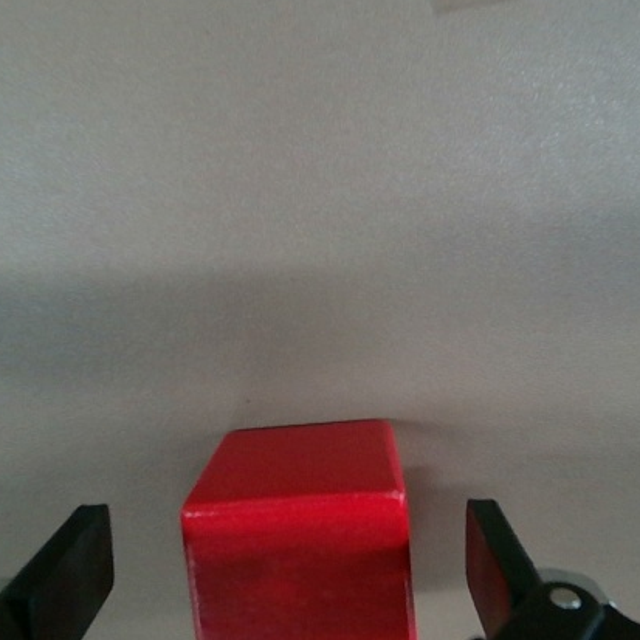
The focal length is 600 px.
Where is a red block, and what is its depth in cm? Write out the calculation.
Location: (296, 512)
Opposite edges: (186, 548), (407, 535)
Size in the image = √((407 − 186)² + (548 − 535)²) = 221 px
Physical size ≈ 4.9 cm
Depth = focal length × physical size / size in the image = 600 × 4.9 / 221 = 13.3 cm
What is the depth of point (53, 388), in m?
0.175
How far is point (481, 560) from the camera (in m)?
0.135
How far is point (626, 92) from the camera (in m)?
0.163
